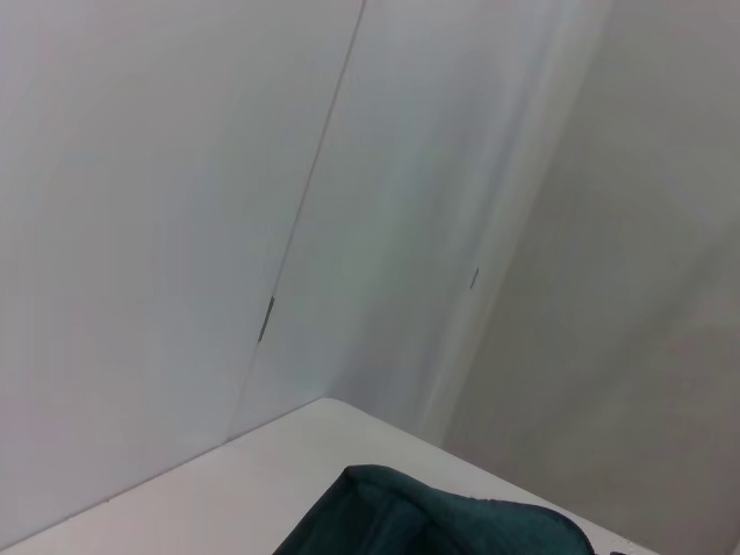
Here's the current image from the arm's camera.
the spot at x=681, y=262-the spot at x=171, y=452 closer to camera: spot at x=171, y=452
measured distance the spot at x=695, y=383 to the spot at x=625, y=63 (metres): 0.71
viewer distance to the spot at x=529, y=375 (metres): 1.66
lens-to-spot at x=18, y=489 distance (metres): 0.42
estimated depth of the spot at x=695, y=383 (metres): 1.55
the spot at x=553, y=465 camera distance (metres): 1.65
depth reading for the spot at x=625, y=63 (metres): 1.56
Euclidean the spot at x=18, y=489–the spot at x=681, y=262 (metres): 1.44
